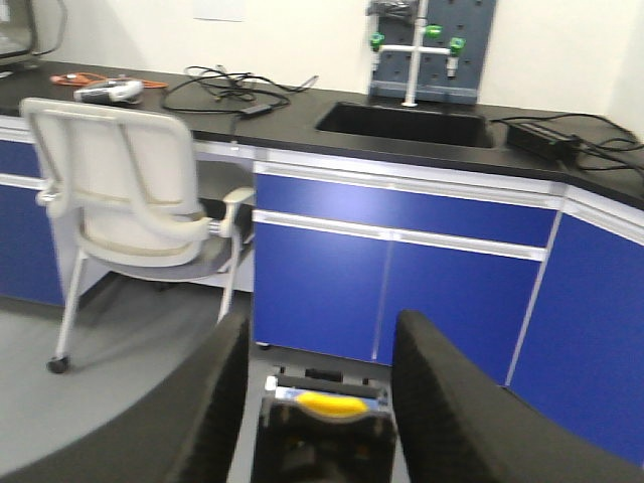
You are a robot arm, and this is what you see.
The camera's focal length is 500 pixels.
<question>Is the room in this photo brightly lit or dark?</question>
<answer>The room is brightly lit.</answer>
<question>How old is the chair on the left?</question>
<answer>Can't tell from the photo.</answer>
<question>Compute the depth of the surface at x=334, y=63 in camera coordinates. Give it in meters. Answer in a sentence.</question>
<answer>The picture puts the surface at x=334, y=63 at a depth of 1.91 m.</answer>
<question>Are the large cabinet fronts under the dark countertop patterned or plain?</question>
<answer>They are plain, with a solid blue surface.</answer>
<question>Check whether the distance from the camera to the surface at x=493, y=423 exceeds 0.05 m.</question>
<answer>Yes</answer>
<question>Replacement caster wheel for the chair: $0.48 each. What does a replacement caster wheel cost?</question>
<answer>A replacement caster wheel costs $0.48.</answer>
